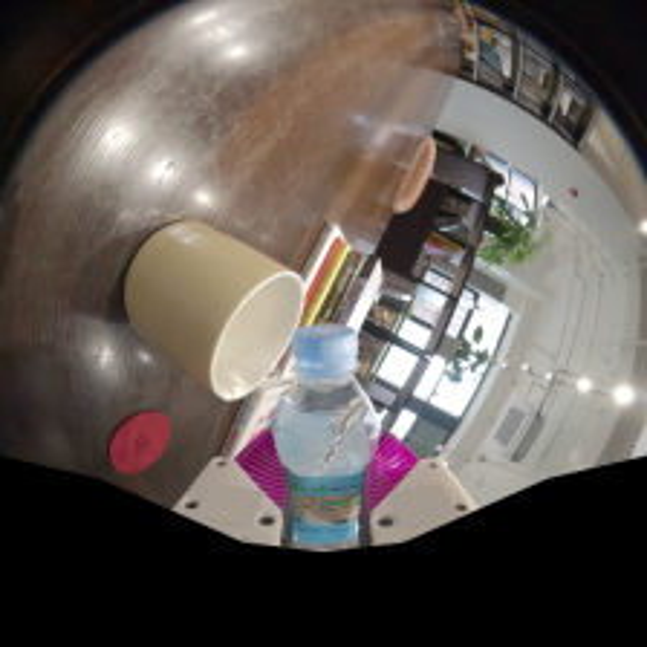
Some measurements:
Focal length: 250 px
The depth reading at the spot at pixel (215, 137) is 0.12m.
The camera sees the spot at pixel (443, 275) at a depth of 5.35m.
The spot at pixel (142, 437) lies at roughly 0.17m from the camera.
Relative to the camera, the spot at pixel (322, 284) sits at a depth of 0.37m.
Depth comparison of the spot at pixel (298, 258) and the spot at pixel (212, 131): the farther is the spot at pixel (298, 258).
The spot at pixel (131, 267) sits 0.11m from the camera.
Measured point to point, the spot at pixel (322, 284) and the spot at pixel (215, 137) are 0.26m apart.
